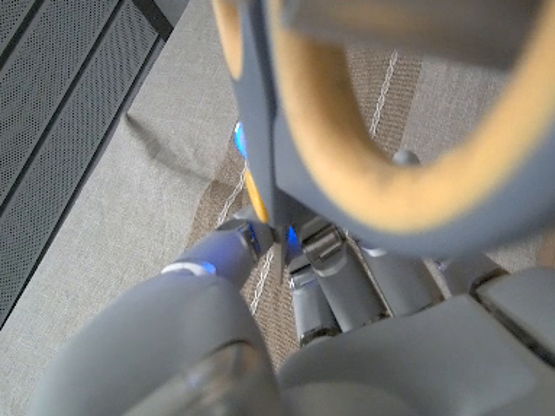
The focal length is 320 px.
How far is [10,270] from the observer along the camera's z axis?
1.380 metres

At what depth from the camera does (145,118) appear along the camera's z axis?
2.483 feet

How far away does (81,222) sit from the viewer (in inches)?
27.92

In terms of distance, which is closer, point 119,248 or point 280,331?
point 280,331

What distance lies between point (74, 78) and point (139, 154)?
2.934ft

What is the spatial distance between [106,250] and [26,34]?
3.126ft

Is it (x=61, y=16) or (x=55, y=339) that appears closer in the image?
(x=55, y=339)

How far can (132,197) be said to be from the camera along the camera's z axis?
0.685m

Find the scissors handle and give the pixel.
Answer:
(452, 186)

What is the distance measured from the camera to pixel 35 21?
1.261 metres

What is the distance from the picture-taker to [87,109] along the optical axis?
4.741ft

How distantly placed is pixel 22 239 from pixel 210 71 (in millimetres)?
1095

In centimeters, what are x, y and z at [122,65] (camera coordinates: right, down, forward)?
(-62.4, -53.4, 151.9)

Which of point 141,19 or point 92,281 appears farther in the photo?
point 141,19

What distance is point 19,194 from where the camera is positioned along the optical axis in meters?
1.333

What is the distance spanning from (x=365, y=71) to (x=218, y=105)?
0.994 ft

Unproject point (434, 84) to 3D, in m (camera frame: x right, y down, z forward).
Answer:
(0.281, -0.201, 0.555)

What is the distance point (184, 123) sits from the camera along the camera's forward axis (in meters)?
0.717
